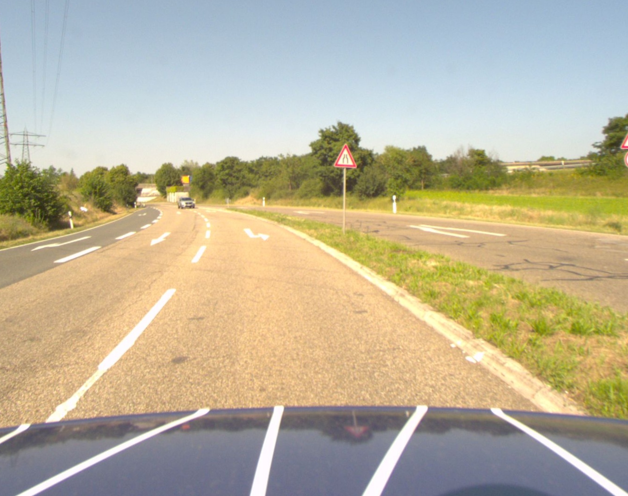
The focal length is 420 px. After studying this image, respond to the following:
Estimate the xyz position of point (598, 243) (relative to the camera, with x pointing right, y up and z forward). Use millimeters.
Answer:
(7702, 188, 12335)

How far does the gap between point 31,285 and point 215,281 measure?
12.2 feet

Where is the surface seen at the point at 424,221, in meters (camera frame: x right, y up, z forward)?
(5.39, 1.38, 21.58)

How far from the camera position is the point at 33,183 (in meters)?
23.0

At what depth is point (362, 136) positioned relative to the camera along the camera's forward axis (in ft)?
151

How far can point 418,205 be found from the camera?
32173 millimetres

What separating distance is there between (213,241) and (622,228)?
15.2m

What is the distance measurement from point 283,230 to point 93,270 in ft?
32.5

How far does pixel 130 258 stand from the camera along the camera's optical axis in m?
11.5

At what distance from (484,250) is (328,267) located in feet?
14.7

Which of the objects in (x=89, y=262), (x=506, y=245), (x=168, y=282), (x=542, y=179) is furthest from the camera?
(x=542, y=179)

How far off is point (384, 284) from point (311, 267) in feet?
8.62

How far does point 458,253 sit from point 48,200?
2317cm

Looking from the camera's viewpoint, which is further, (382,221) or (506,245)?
(382,221)

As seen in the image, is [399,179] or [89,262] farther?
[399,179]

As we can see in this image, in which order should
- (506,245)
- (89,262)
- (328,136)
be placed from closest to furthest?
(89,262) < (506,245) < (328,136)

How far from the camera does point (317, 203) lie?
1883 inches

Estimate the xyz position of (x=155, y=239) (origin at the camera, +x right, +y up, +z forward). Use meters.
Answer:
(-6.39, 0.37, 16.49)

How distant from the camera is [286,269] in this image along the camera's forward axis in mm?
9299

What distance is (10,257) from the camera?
40.0 feet

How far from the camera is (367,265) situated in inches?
342

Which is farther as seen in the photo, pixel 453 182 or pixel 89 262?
pixel 453 182

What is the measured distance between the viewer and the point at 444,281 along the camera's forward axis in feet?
23.7
